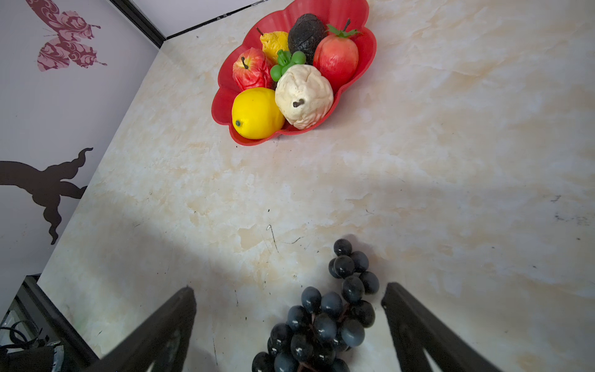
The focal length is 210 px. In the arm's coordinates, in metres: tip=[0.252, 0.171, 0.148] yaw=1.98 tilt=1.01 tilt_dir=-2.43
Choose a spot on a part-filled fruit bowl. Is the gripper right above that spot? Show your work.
Part-filled fruit bowl: pixel (308, 66)
Going straight down, the gripper lands at: (342, 297)
Error right in the image ≈ -0.001 m
Error up in the image ≈ 0.211 m
Image right, in the arm's axes = (cos(yaw), sin(yaw)) = (cos(1.98), sin(1.98)) = (-0.398, 0.917)
Image up, in the arm's axes = (-sin(yaw), cos(yaw)) = (-0.917, -0.398)
Move = error right * image right + error up * image up = -0.001 * (-0.398, 0.917) + 0.211 * (-0.917, -0.398) = (-0.193, -0.085) m
New position = tip + move = (0.252, 0.171) + (-0.193, -0.085) = (0.059, 0.086) m
Distance to move = sqrt((-0.193)^2 + (-0.085)^2) = 0.211 m
Lined up (within 0.02 m)? 0.211 >= 0.02, so no
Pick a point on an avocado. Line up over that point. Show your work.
Avocado: pixel (308, 30)
Going straight down, the gripper lands at: (342, 297)
Error right in the image ≈ -0.004 m
Error up in the image ≈ 0.308 m
Image right, in the arm's axes = (cos(yaw), sin(yaw)) = (cos(1.98), sin(1.98)) = (-0.398, 0.917)
Image up, in the arm's axes = (-sin(yaw), cos(yaw)) = (-0.917, -0.398)
Move = error right * image right + error up * image up = -0.004 * (-0.398, 0.917) + 0.308 * (-0.917, -0.398) = (-0.281, -0.126) m
New position = tip + move = (0.252, 0.171) + (-0.281, -0.126) = (-0.029, 0.045) m
Distance to move = sqrt((-0.281)^2 + (-0.126)^2) = 0.308 m
Already lined up (within 0.02 m)? 0.308 >= 0.02, so no
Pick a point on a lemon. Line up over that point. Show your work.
Lemon: pixel (257, 117)
Going straight down, the gripper lands at: (342, 297)
Error right in the image ≈ -0.073 m
Error up in the image ≈ 0.181 m
Image right, in the arm's axes = (cos(yaw), sin(yaw)) = (cos(1.98), sin(1.98)) = (-0.398, 0.917)
Image up, in the arm's axes = (-sin(yaw), cos(yaw)) = (-0.917, -0.398)
Move = error right * image right + error up * image up = -0.073 * (-0.398, 0.917) + 0.181 * (-0.917, -0.398) = (-0.137, -0.139) m
New position = tip + move = (0.252, 0.171) + (-0.137, -0.139) = (0.115, 0.032) m
Distance to move = sqrt((-0.137)^2 + (-0.139)^2) = 0.195 m
Already lined up (within 0.02 m)? 0.195 >= 0.02, so no
